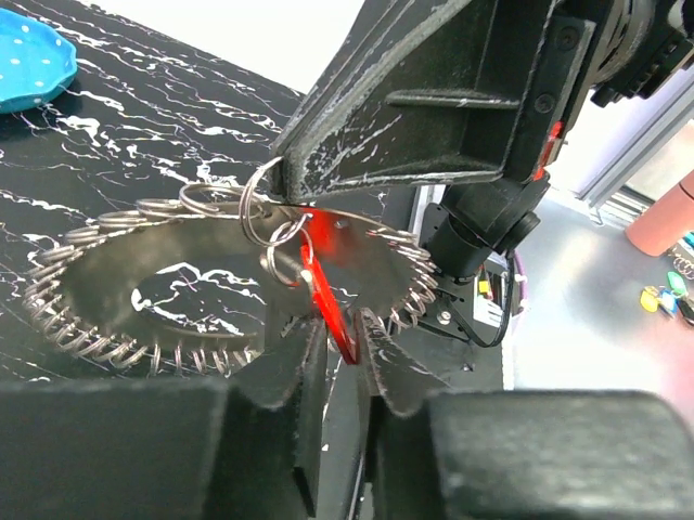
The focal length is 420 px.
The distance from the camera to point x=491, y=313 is 47.0 cm.
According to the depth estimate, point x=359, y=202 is 52.6 cm from the camera.
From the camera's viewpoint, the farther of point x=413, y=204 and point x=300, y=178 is point x=413, y=204.
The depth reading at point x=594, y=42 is 12.6 cm.
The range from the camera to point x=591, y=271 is 58.9 cm.
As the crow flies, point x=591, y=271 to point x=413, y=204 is 27.2 cm.
